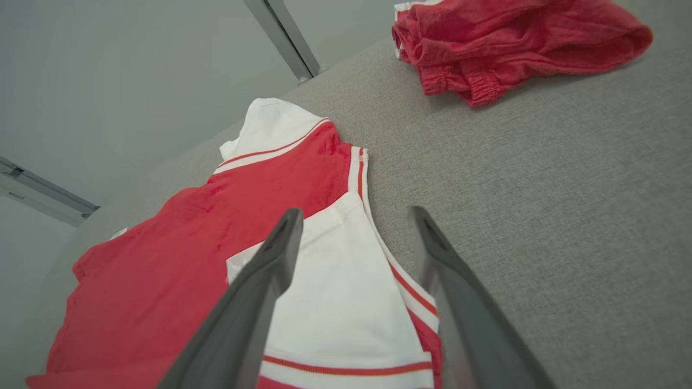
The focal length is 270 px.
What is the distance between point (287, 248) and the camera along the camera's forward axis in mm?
87

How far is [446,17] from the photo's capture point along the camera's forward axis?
187 mm

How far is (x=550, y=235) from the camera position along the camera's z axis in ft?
0.49

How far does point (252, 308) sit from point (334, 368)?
116 millimetres

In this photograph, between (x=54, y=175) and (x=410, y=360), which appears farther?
(x=54, y=175)

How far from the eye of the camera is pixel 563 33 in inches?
6.74

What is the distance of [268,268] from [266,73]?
0.77 metres

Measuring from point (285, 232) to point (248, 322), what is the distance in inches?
1.30

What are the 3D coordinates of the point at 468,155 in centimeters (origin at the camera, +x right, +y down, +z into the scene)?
(9.2, -2.8, 19.6)

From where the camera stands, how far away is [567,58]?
0.603 ft

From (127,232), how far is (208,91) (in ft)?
1.72

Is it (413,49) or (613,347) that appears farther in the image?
(413,49)

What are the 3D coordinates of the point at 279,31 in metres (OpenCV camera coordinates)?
(-0.165, -0.405, 0.657)

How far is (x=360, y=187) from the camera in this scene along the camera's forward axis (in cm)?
21.3

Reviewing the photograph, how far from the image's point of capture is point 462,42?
0.643 ft

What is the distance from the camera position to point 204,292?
0.772ft

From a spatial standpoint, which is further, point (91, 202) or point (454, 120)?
point (91, 202)
